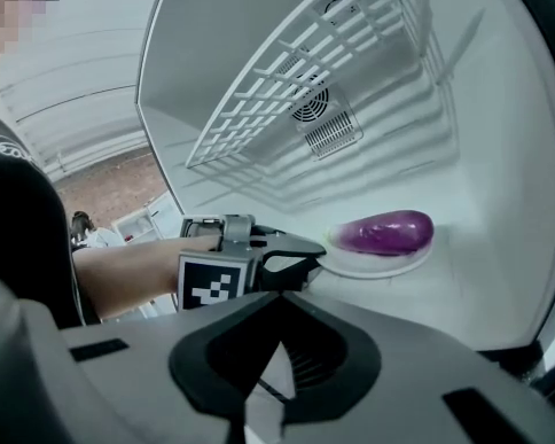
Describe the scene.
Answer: A gripper camera looks into a white compartment, like the inside of a small fridge, with a slatted rack and a round vent. A shiny purple eggplant rests on a white plate near the gripper's jaws. At the left, a person's arm and part of a room are visible.
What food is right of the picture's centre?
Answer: It is an eggplant.
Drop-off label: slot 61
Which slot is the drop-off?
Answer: The drop-off is slot 61.
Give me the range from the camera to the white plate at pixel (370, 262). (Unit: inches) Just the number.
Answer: 8.0
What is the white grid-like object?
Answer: It is a slatted rack or shelf.
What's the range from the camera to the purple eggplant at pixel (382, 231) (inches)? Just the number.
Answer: 7.2
